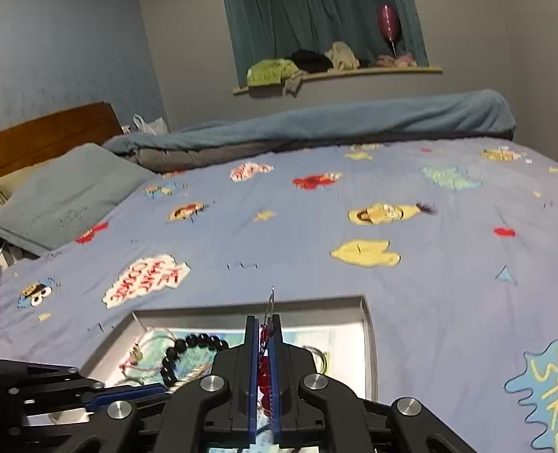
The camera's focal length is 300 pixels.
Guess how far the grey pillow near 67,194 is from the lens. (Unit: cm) 87 centimetres.
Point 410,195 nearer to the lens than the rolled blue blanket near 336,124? Yep.
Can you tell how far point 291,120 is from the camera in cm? 112 centimetres.
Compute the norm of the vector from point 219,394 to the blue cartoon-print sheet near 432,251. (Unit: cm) 37 centimetres.
